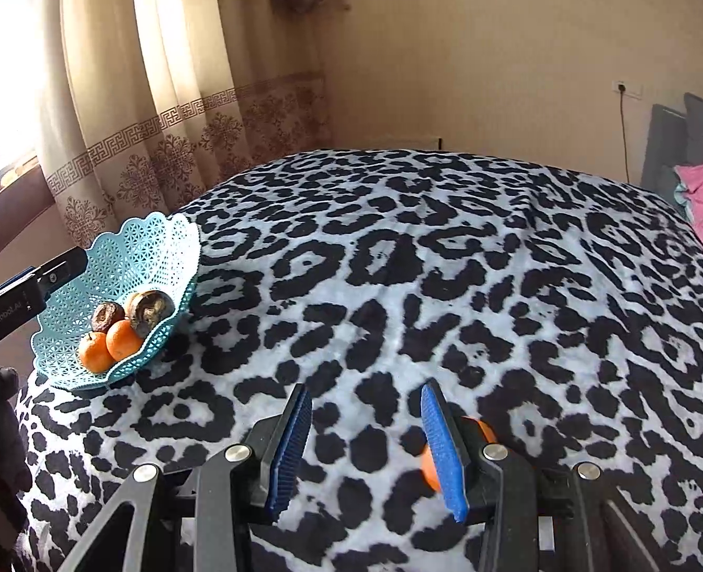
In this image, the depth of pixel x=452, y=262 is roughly 26.1 centimeters.
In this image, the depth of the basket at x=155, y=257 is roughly 31.4 centimeters.
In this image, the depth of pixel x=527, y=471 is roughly 6.1 centimeters.
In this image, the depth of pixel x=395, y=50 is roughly 122.4 centimeters.
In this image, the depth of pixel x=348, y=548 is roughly 12.1 centimeters.
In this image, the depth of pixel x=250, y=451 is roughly 7.3 centimeters.
